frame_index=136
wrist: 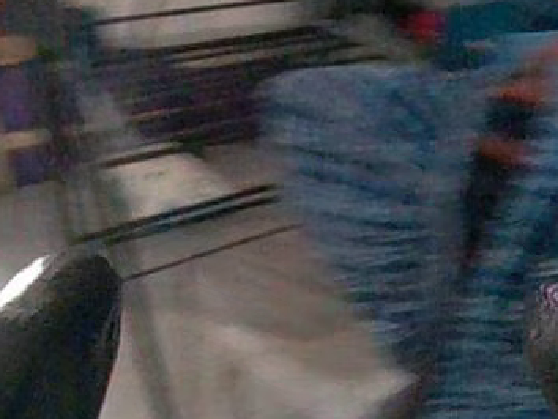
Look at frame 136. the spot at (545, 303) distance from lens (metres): 0.096
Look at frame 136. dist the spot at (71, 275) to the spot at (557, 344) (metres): 0.069
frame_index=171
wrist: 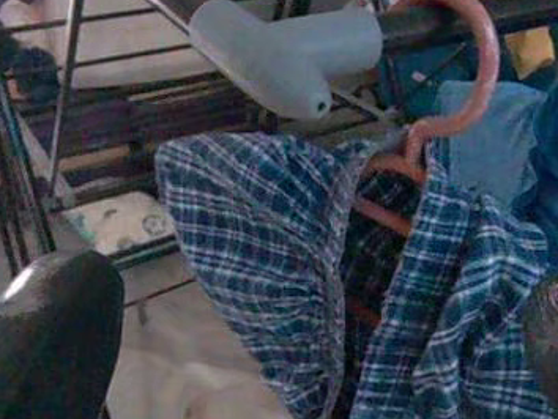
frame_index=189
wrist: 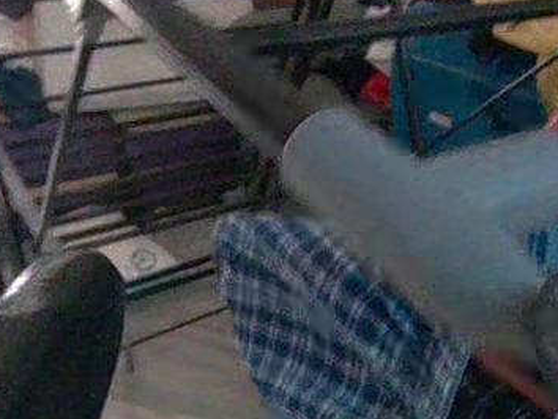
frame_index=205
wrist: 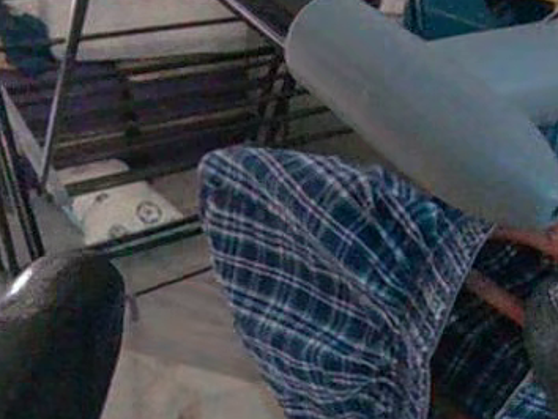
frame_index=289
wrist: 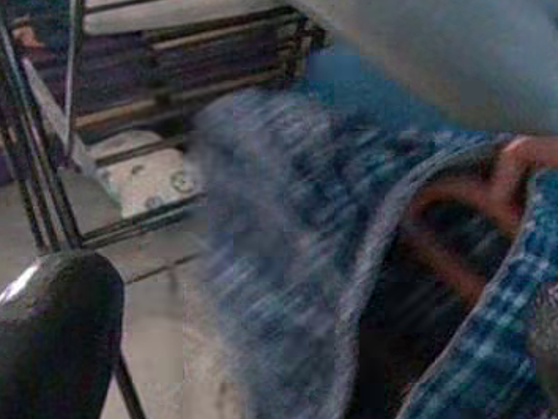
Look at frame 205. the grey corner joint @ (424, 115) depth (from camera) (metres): 0.119
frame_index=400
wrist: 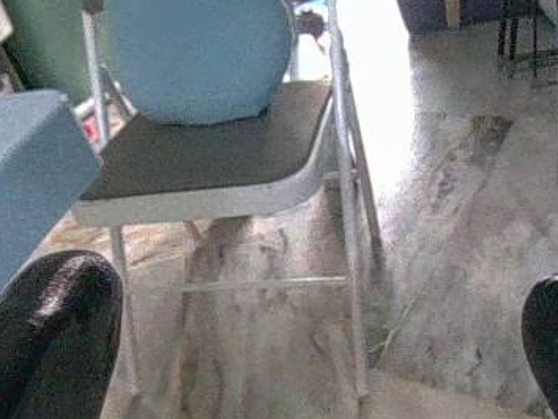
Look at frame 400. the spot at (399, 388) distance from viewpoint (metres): 0.993
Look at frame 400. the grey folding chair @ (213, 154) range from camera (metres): 0.905
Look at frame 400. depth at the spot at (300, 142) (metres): 0.883
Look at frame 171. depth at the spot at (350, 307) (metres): 0.348
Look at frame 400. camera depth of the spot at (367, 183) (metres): 1.235
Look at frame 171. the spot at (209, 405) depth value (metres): 1.117
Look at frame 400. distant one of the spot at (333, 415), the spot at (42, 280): spot at (333, 415)
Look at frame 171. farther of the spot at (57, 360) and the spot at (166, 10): spot at (166, 10)
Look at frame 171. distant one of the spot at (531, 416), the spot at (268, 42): spot at (531, 416)
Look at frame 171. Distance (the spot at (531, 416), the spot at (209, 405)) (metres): 0.889
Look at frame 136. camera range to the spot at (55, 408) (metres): 0.074
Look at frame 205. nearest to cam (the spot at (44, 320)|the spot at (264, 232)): spot at (44, 320)
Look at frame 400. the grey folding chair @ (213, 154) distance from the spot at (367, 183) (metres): 0.422
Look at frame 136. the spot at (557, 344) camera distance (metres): 0.092
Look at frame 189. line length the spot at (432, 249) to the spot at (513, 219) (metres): 0.028
